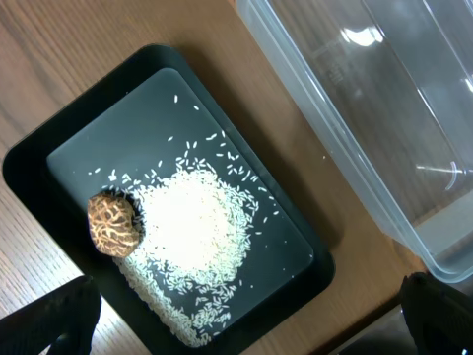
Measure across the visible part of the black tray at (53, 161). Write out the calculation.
Real span ≈ 28.5 cm
Edge pixels: (77, 98), (260, 336)
Span in pixels = √((260 - 77)² + (336 - 98)²) = 300 px
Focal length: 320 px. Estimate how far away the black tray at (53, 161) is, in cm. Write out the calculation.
Distance from the camera = focal length · real span / span in pixels = 320 · 28.5 / 300 = 30.4 cm
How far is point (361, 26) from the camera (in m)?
0.322
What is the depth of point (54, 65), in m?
0.307
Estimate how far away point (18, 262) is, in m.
0.316
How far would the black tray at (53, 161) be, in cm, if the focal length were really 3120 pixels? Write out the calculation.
Distance from the camera = focal length · real span / span in pixels = 3120 · 28.5 / 300 = 296.4 cm
